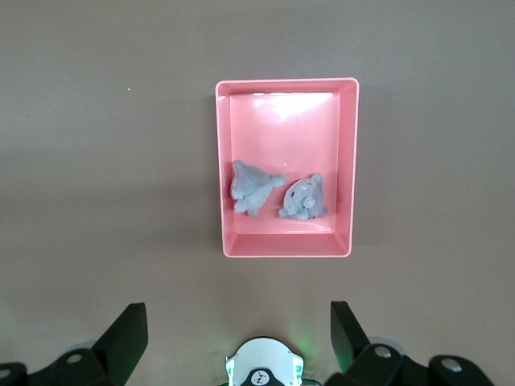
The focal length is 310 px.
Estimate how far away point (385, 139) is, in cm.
62.7
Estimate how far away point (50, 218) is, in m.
0.708
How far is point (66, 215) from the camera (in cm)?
70.3
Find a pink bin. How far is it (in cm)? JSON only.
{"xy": [286, 128], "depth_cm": 63.4}
